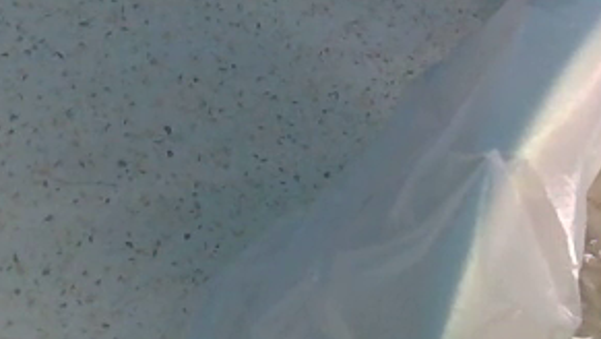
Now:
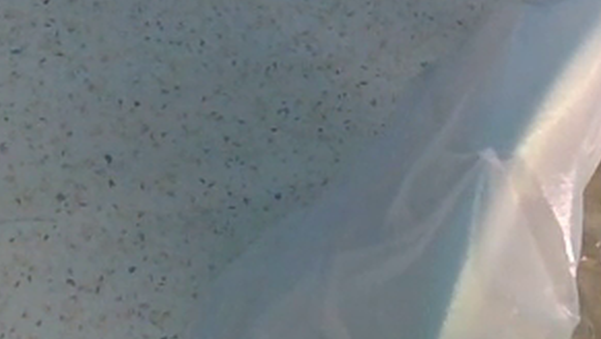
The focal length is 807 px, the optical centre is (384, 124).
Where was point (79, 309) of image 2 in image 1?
[136, 271]
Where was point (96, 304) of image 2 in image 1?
[152, 268]
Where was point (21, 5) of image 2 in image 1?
out of view
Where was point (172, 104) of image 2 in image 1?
[228, 82]
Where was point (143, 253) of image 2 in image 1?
[198, 221]
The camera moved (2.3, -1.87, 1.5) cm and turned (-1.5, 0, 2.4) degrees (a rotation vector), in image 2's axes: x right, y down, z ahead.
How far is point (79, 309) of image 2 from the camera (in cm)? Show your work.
Match in image 1: (136, 271)
Lens distortion: small
Without the rotation = (136, 271) rotated by (1.5, 0, -2.4) degrees = (143, 259)
Parallax in x = 143 - 79 = 64 px
Pixels from centre = 143 - 384 = -241 px
Depth = (focal length * move right - pixels from centre * move ahead) / parallax = (807 * 2.3 - (-241) * 1.5) / 64 = (1856.1 - (-361.5)) / 64 = 2217.6 / 64 = 34.6 cm
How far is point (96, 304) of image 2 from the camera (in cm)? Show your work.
Match in image 1: (152, 268)
Lens distortion: small
Without the rotation = (152, 268) rotated by (1.5, 0, -2.4) degrees = (159, 256)
Parallax in x = 159 - 96 = 63 px
Pixels from centre = 159 - 384 = -225 px
Depth = (focal length * move right - pixels from centre * move ahead) / parallax = (807 * 2.3 - (-225) * 1.5) / 63 = (1856.1 - (-337.5)) / 63 = 2193.6 / 63 = 34.8 cm
